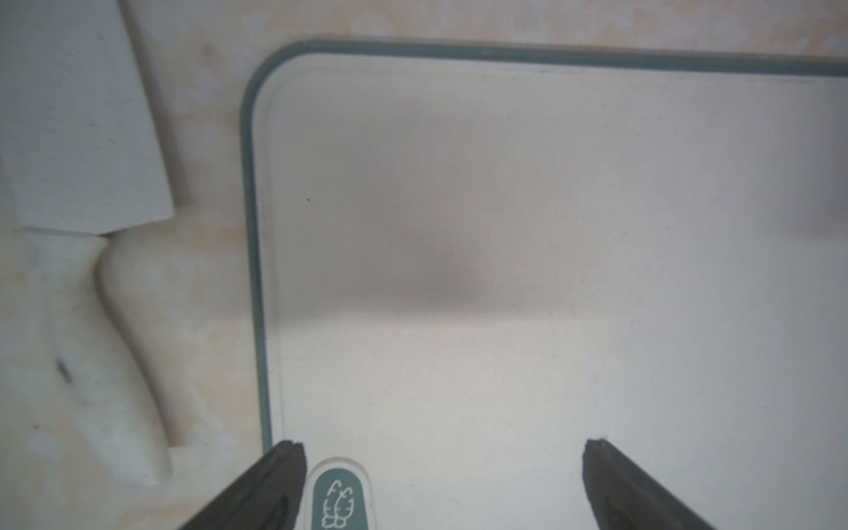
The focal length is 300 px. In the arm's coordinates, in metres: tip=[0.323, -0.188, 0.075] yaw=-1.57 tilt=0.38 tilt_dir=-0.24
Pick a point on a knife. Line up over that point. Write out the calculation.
Knife: pixel (83, 160)
Spot straight below the gripper: (416, 359)
Offset right in the image: about -0.147 m
Offset up in the image: about 0.093 m
Image right, in the arm's axes = (cos(yaw), sin(yaw)) = (cos(-1.57), sin(-1.57)) = (0.001, -1.000)
Image up, in the arm's axes = (-sin(yaw), cos(yaw)) = (1.000, 0.001)
Move = offset right * image right + offset up * image up = -0.147 * (0.001, -1.000) + 0.093 * (1.000, 0.001) = (0.093, 0.147) m
Goal = tip + move = (0.323, -0.188) + (0.093, 0.147) = (0.416, -0.041) m
Distance to move = sqrt(0.093^2 + 0.147^2) = 0.174 m
Already lined up (within 0.02 m)? 0.174 >= 0.02, so no
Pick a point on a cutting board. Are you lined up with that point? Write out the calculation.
Cutting board: pixel (504, 229)
Spot straight below the gripper: (416, 359)
Offset right in the image: about 0.045 m
Offset up in the image: about 0.063 m
Image right, in the arm's axes = (cos(yaw), sin(yaw)) = (cos(-1.57), sin(-1.57)) = (0.001, -1.000)
Image up, in the arm's axes = (-sin(yaw), cos(yaw)) = (1.000, 0.001)
Move = offset right * image right + offset up * image up = 0.045 * (0.001, -1.000) + 0.063 * (1.000, 0.001) = (0.063, -0.045) m
Goal = tip + move = (0.323, -0.188) + (0.063, -0.045) = (0.386, -0.233) m
Distance to move = sqrt(0.063^2 + (-0.045)^2) = 0.077 m
Lined up (within 0.02 m)? 0.077 >= 0.02, so no
